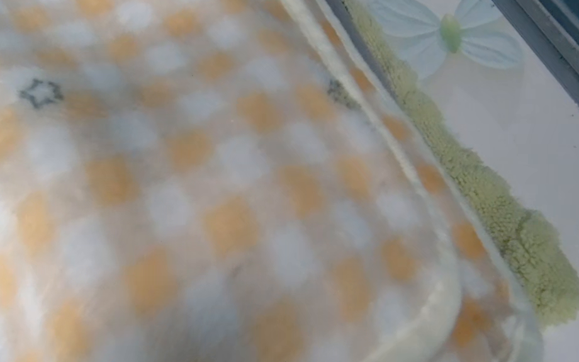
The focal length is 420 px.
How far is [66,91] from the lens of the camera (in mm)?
116

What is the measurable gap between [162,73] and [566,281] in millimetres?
236

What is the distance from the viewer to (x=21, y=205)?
0.327ft

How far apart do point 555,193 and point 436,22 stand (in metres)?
0.144

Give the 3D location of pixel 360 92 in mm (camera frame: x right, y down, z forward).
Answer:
(23, -27, 158)

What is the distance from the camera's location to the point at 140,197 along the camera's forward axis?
106 millimetres

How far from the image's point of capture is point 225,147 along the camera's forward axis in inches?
4.76

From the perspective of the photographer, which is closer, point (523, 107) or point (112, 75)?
point (112, 75)

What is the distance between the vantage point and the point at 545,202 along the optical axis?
0.970ft

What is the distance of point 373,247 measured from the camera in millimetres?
121

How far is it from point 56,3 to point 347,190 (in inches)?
4.52

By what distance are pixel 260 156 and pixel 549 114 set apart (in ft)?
0.881

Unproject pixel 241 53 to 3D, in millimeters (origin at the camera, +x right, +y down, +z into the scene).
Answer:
(-17, -38, 146)

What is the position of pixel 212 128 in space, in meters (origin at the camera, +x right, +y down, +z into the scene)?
(-0.023, -0.013, 0.123)

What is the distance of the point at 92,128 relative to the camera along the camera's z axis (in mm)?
111

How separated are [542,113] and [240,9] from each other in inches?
9.69

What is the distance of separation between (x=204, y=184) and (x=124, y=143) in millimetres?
24

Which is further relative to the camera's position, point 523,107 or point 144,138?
point 523,107

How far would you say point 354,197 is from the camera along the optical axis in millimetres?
127

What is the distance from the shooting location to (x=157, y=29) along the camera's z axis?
0.479 ft
